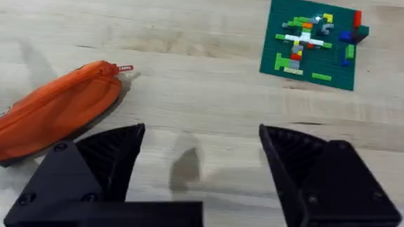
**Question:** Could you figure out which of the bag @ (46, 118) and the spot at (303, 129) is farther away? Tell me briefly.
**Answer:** The spot at (303, 129) sits farther back.

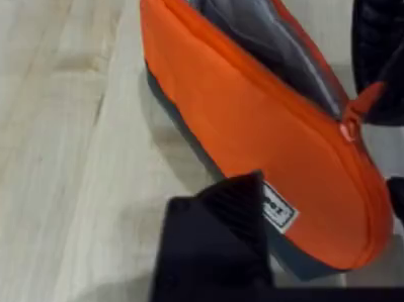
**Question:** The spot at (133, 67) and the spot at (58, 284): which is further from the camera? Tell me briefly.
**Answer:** The spot at (133, 67) sits farther back.

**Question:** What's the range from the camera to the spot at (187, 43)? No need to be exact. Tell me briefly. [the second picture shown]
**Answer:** Estimated at 23 cm.

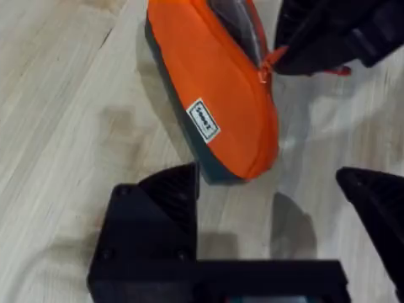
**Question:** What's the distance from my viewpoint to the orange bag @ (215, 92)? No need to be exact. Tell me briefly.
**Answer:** Roughly 26 cm.

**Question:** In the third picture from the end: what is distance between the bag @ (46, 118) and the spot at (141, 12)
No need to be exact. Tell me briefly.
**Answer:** They're about 25 cm apart.

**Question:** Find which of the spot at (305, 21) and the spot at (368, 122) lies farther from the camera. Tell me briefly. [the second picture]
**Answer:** The spot at (305, 21) is the farther one.

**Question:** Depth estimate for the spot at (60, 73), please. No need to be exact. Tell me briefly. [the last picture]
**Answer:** Estimated at 33 cm.

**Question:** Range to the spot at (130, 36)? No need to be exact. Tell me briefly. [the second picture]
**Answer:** It's roughly 34 cm from the lens.

